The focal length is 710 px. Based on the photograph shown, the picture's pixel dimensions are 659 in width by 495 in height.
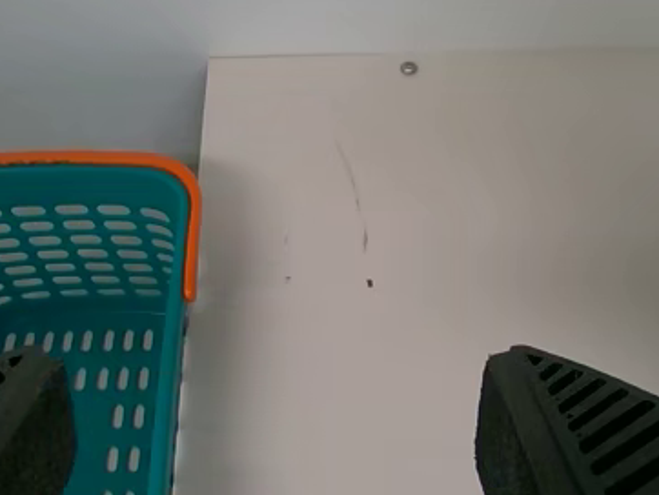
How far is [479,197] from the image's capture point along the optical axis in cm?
53.4

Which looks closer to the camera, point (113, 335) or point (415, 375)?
point (415, 375)

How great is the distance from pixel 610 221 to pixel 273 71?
29.5 centimetres

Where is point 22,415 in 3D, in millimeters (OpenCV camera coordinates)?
(-43, 23, 97)

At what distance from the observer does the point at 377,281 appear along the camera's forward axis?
0.499m

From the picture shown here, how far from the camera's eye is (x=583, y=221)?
0.521 metres

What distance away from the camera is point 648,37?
1.987 feet

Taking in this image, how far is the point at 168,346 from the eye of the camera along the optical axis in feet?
1.359

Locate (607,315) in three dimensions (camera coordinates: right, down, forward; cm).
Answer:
(18.9, 4.7, 48.0)

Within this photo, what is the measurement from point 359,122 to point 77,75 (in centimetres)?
25.7

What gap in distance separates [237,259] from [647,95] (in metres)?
0.356

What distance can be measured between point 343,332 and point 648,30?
1.205 ft

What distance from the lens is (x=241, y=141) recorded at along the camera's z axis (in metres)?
0.569

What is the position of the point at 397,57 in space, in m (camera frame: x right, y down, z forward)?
(0.057, -0.159, 0.612)

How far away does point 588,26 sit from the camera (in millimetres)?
596

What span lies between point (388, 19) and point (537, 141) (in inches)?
6.12

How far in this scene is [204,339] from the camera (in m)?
0.480

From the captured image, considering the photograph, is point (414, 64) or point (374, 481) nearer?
point (374, 481)

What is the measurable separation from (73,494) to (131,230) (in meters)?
0.212

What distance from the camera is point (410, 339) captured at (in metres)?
0.475
